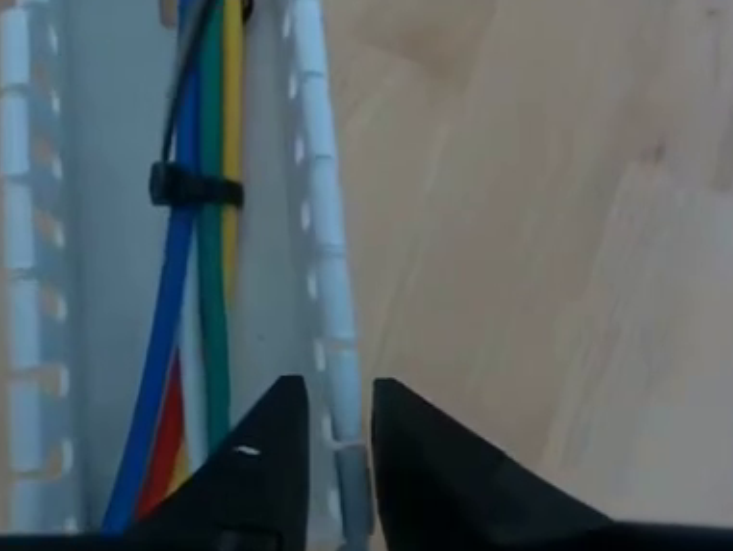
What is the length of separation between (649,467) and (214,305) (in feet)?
0.361

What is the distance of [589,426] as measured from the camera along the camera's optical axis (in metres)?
0.157

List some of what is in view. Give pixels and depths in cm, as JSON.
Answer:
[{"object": "black ziptie", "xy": [197, 189], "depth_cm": 13.4}]

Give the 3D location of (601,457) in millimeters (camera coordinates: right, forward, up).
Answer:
(55, 156, -43)

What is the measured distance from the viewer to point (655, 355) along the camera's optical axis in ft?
0.543

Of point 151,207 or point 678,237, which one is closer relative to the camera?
point 151,207

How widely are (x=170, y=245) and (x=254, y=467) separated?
0.247 ft

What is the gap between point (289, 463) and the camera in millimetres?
71

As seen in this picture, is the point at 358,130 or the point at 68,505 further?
the point at 358,130

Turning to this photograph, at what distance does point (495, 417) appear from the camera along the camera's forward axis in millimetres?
152

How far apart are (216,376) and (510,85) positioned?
0.350 feet

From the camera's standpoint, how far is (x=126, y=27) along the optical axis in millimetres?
146

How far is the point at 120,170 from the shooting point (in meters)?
0.140

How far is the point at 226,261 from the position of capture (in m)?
0.137

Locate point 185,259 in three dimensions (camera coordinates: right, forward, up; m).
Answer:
(-0.040, 0.133, 0.004)

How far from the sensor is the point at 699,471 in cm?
16.2

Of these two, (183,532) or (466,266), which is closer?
(183,532)

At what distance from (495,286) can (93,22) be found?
0.117 meters
